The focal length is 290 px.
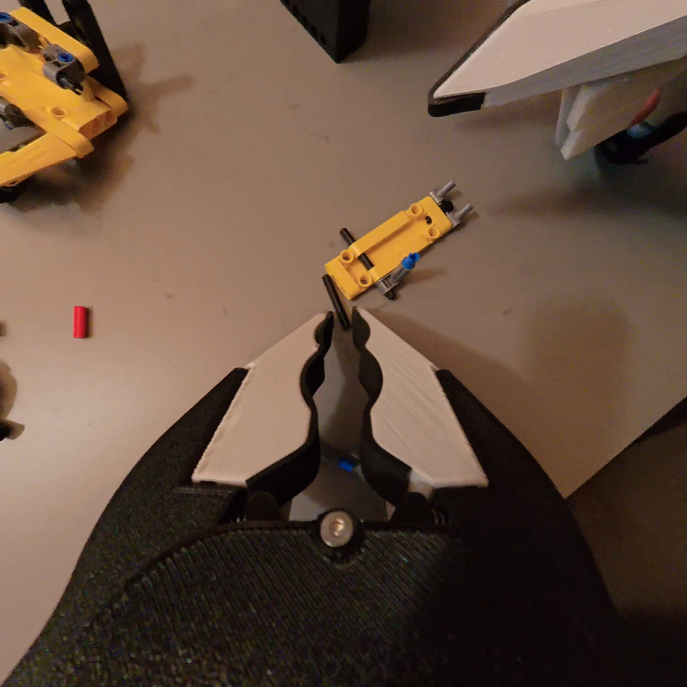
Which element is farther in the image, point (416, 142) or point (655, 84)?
point (416, 142)

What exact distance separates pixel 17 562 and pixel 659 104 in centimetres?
36.0

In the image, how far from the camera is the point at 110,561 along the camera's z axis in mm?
51

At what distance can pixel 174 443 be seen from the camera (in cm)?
7.1

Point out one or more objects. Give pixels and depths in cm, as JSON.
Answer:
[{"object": "black rod", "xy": [335, 299], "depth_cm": 15.6}, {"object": "grey table", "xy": [220, 222], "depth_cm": 15.9}, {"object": "red cylinder", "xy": [80, 322], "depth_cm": 14.1}, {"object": "yellow panel", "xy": [389, 247], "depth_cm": 16.5}]

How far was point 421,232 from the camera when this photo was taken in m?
0.167

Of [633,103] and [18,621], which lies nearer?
[633,103]

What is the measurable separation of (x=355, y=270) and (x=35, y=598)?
21.4 centimetres

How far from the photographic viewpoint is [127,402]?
0.143m

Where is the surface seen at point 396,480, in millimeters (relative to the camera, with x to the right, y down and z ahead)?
(12, 32, 68)

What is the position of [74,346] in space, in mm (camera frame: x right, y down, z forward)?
(-134, 1, 144)

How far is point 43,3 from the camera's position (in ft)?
0.445

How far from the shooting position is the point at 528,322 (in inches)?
6.68

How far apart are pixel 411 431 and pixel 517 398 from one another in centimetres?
11.9

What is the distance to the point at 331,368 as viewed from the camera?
6.11 inches

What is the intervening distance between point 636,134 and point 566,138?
8.8 centimetres

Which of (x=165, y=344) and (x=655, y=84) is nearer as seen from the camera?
(x=655, y=84)

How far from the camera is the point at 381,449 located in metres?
0.070
